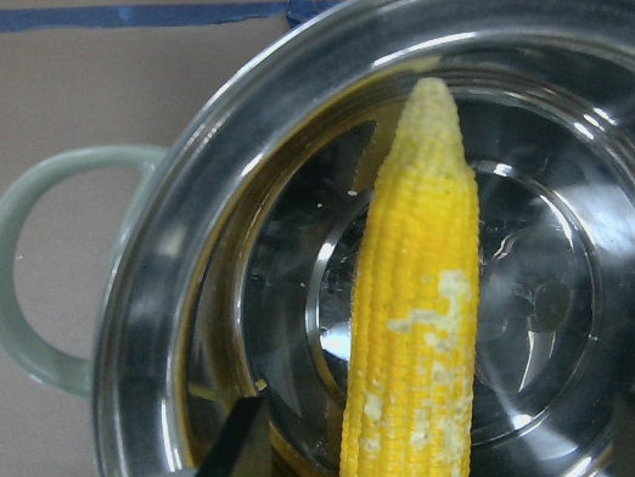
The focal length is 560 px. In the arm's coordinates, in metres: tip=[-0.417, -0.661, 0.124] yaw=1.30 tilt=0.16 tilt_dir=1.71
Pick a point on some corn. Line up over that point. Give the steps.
Corn: at (406, 416)
Where the gripper would land: (417, 371)
Error right in the image ≈ -0.004 m
Error up in the image ≈ -0.016 m
Image right, in the arm's axes = (cos(yaw), sin(yaw)) = (cos(1.30), sin(1.30)) = (0.267, 0.964)
Image up, in the arm's axes = (-sin(yaw), cos(yaw)) = (-0.964, 0.267)
Move = error right · image right + error up · image up = -0.004 · (0.267, 0.964) + (-0.016) · (-0.964, 0.267) = (0.014, -0.008) m
Goal = tip + move = (-0.417, -0.661) + (0.014, -0.008) = (-0.403, -0.669) m
Distance to move = √(0.014² + (-0.008)²) = 0.016 m
Already lined up (within 0.02 m)? 0.016 < 0.02, so yes
